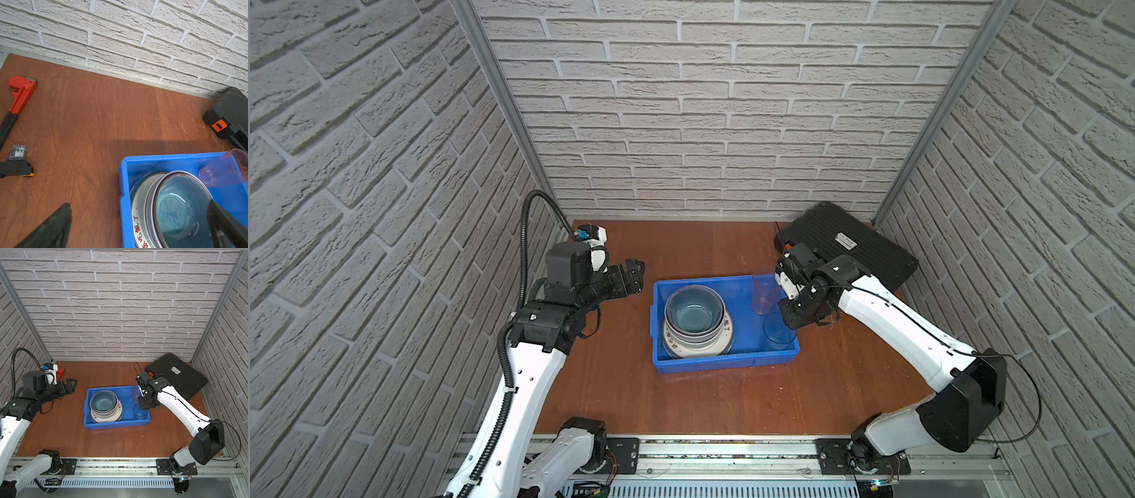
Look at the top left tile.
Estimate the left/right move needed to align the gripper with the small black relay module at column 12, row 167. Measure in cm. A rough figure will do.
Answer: left by 27
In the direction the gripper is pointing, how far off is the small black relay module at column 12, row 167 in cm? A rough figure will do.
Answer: 18
